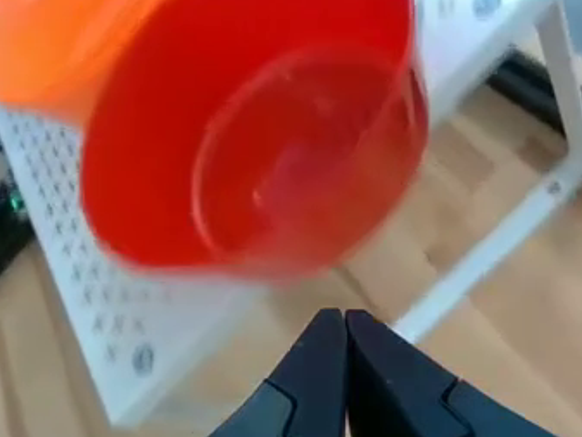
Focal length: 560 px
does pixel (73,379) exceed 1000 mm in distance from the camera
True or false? false
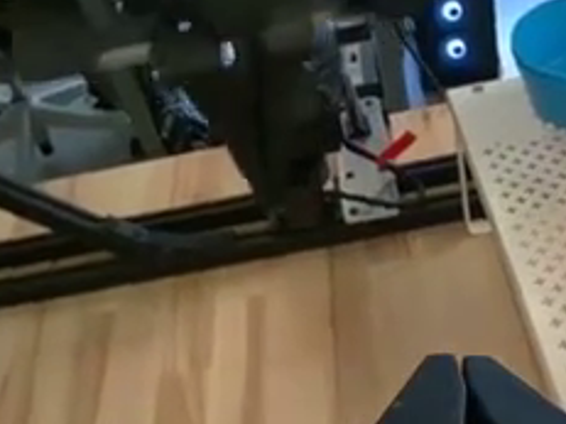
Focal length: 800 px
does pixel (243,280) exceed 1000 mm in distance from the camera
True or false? false
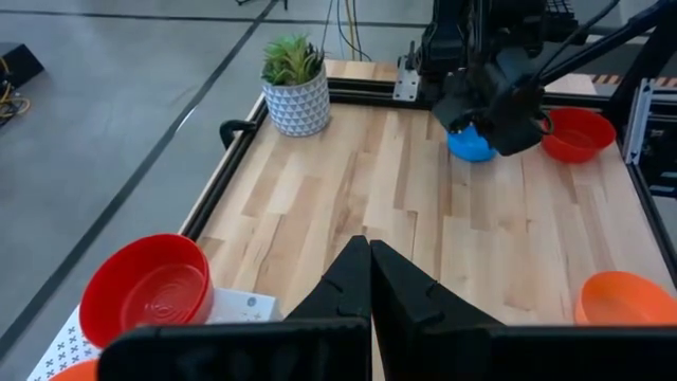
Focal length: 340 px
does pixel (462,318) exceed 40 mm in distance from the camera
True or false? true
